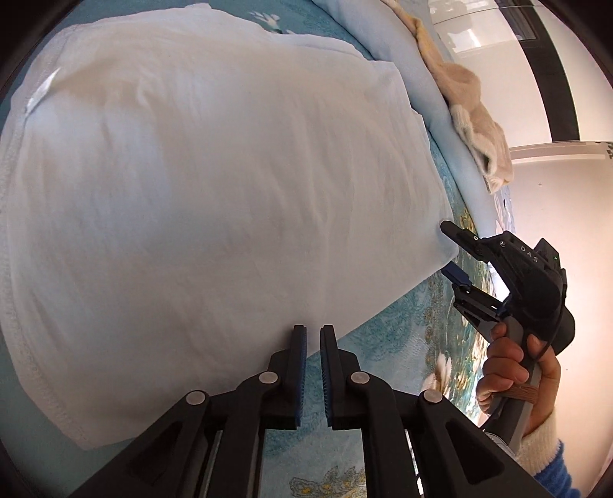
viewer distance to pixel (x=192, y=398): 6.2 cm.
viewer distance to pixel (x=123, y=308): 7.7 cm.
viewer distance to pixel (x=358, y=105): 16.2 cm.
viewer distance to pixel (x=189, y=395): 6.4 cm.
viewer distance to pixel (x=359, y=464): 17.2 cm.
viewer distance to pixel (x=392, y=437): 4.8 cm.
